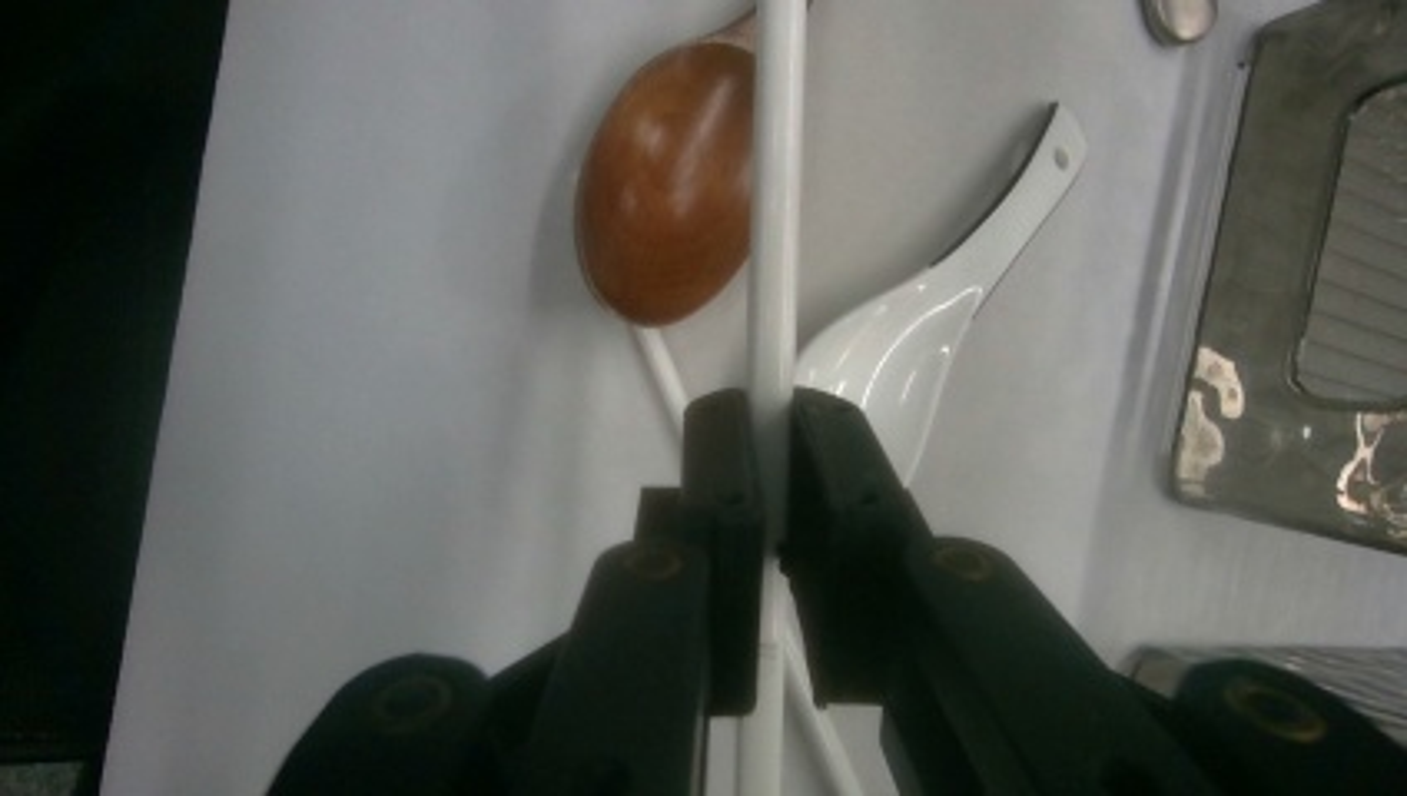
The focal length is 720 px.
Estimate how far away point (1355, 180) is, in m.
0.18
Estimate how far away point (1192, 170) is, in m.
0.22
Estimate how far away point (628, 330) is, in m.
0.16
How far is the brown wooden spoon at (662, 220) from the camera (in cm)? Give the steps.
Physical size ≈ 5.6 cm
Edge pixels: (660, 326), (667, 51)
Size in the image = √((667 − 660)² + (326 − 51)²) = 275 px
Depth = focal length × physical size / size in the image = 720 × 5.6 / 275 = 14.7 cm
